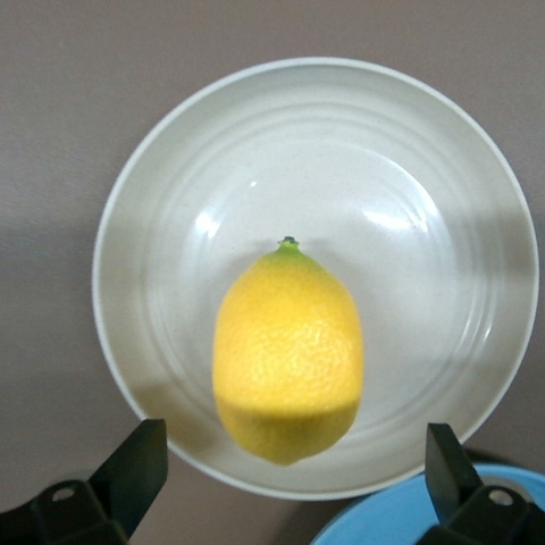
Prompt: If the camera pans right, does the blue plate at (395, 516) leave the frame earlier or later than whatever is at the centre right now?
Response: Later.

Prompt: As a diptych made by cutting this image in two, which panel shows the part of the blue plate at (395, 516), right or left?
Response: Right.

